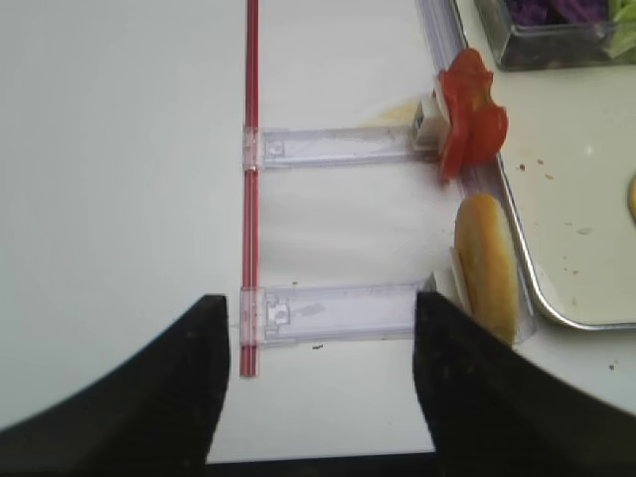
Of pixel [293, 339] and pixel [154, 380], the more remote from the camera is pixel [293, 339].
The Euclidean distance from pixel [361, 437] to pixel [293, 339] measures 71 mm.
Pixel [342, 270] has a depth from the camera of 341 mm.
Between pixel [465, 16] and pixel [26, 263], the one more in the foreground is pixel [26, 263].
